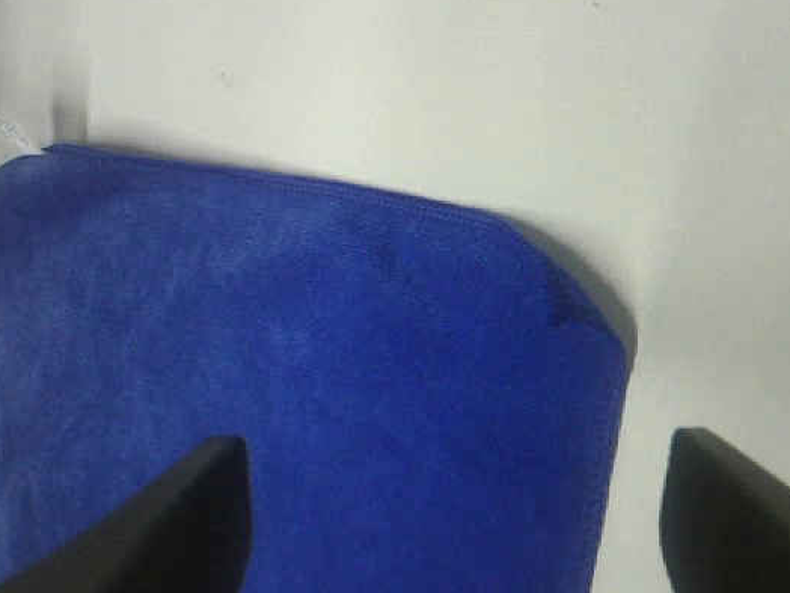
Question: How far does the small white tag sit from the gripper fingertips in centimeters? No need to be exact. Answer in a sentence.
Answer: I estimate 32cm.

